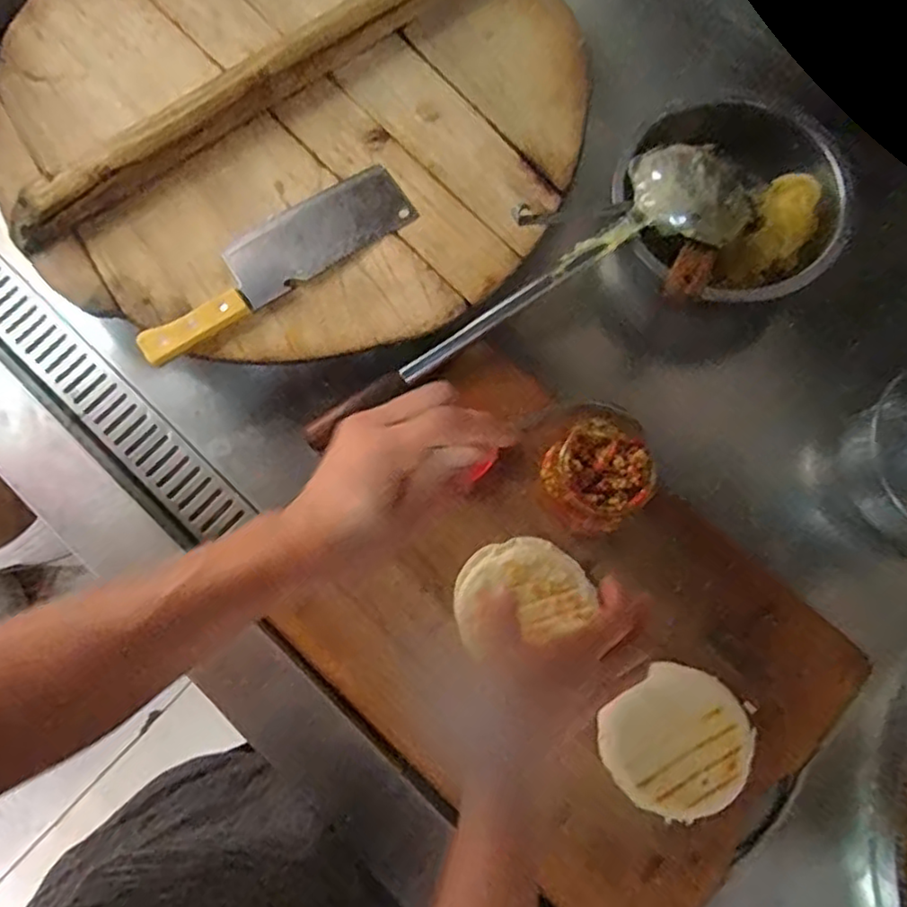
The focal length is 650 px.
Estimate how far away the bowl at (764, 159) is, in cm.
60.8
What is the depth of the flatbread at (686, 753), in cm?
50.9
